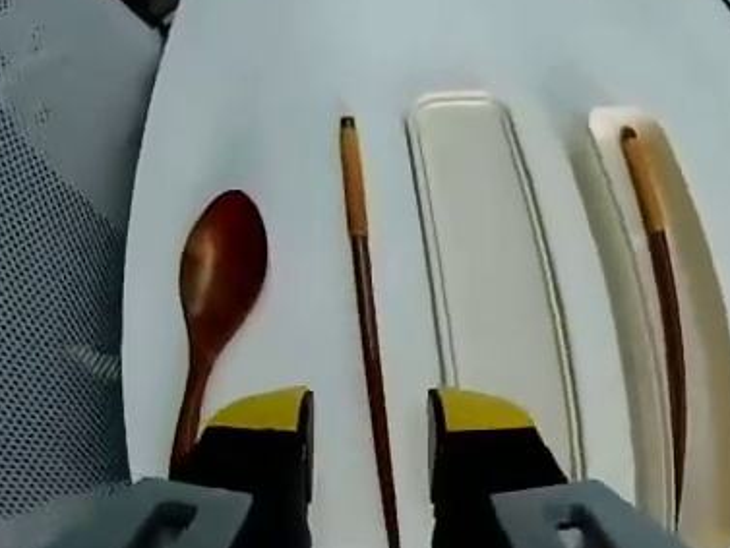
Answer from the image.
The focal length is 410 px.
Tell me the distance between the camera and the spot at (275, 105).
1: 10 centimetres
2: 43 centimetres
3: 5 centimetres
4: 20 centimetres
Answer: 4
Q: distance between the spot at (275, 105) and the spot at (233, 413)?
1: 17 centimetres
2: 34 centimetres
Answer: 1
Range to the spot at (444, 86)?
1: 13 centimetres
2: 20 centimetres
3: 32 centimetres
Answer: 2
Is the spot at (202, 382) or the spot at (233, 413) the nearer one?
1: the spot at (233, 413)
2: the spot at (202, 382)
Answer: 1
Let me know the depth of the spot at (399, 432).
1: 28 centimetres
2: 15 centimetres
Answer: 2
What's the depth to the spot at (576, 316)?
1: 16 centimetres
2: 12 centimetres
Answer: 1
Along the viewing direction, how far away is the spot at (345, 450)?
1: 24 centimetres
2: 58 centimetres
3: 37 centimetres
4: 15 centimetres
Answer: 4
I need the actual distance from the spot at (576, 316) to the spot at (444, 86), not the on-screen one.
1: 21 centimetres
2: 14 centimetres
3: 9 centimetres
4: 6 centimetres
Answer: 2
